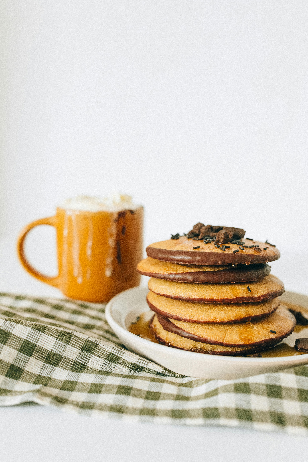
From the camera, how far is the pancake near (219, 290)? Approximately 35.6 centimeters.
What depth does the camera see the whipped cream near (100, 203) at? The camera is 50.4 centimeters from the whipped cream near (100, 203).
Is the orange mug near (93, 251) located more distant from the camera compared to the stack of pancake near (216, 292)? Yes.
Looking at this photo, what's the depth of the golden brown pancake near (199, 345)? About 35.8 centimeters.
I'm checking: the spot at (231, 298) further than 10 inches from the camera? Yes.
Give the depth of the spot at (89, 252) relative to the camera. Its depth is about 50.4 centimeters.
